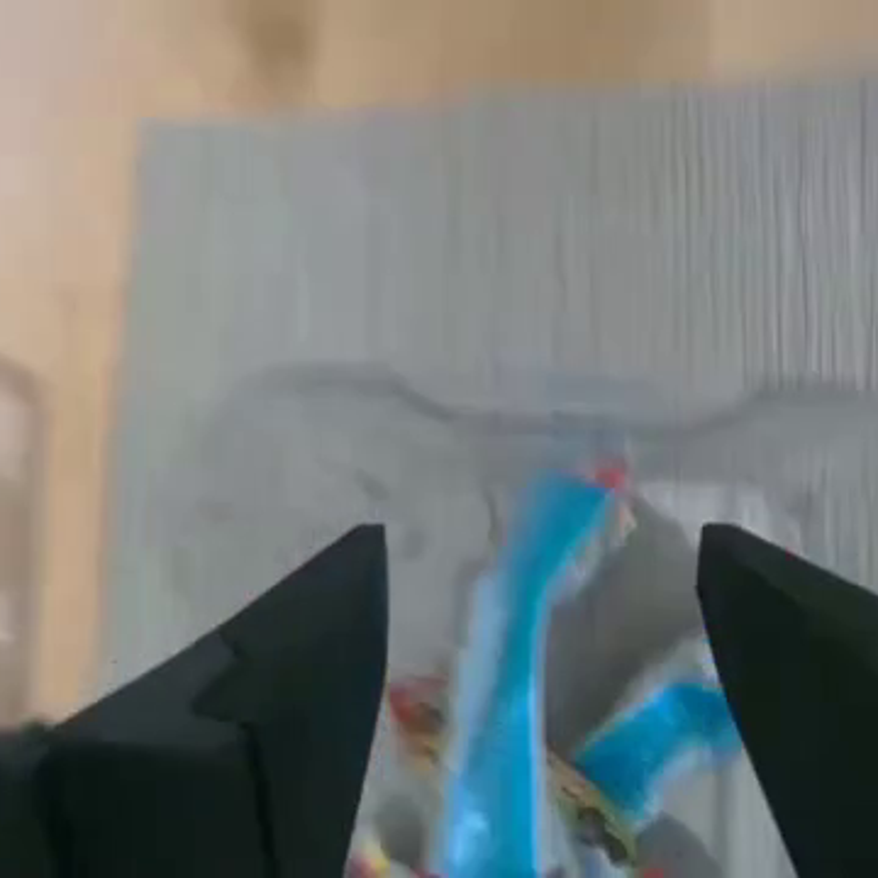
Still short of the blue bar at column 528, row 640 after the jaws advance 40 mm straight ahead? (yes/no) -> yes
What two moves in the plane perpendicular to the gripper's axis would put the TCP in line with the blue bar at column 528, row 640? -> right 6 mm and down 69 mm
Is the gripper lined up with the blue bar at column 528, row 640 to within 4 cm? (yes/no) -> no
